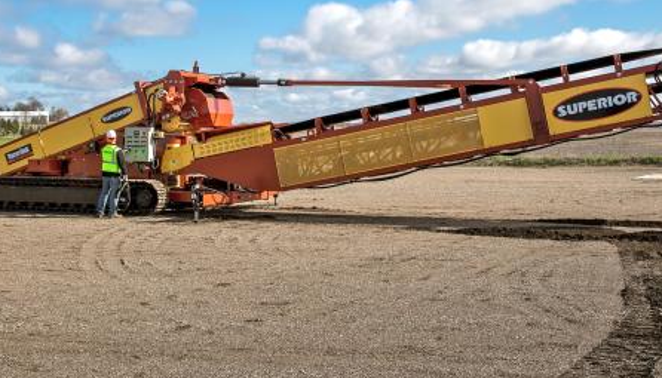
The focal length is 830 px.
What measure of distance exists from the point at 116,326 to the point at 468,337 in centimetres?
279

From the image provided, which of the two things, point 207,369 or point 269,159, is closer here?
point 207,369

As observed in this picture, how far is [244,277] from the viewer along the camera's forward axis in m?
8.95

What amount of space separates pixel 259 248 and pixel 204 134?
16.0ft

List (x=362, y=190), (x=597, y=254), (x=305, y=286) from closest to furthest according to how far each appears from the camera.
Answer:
(x=305, y=286), (x=597, y=254), (x=362, y=190)

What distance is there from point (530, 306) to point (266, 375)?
303 centimetres

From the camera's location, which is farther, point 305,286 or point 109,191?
point 109,191

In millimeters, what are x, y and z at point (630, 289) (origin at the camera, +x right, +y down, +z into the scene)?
(2935, 986, 8337)

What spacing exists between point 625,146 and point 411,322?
52.5 m

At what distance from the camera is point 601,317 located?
7.07 metres

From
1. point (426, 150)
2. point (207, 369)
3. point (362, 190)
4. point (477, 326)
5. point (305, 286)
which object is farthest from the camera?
point (362, 190)

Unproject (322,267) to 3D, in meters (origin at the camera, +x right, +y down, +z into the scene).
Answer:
(-0.10, 0.91, 9.64)

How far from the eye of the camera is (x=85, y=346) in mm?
6107

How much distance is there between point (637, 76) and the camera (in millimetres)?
12708

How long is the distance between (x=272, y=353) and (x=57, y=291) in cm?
316

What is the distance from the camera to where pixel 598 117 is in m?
12.9

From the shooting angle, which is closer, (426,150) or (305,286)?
(305,286)

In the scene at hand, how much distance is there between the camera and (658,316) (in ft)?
23.4

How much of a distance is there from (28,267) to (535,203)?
11.8m

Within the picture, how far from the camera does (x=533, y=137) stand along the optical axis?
1308 cm

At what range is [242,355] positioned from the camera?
5915 millimetres

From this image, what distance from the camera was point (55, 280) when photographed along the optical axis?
870cm

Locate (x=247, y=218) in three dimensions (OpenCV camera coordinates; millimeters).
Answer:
(-1530, 538, 15033)
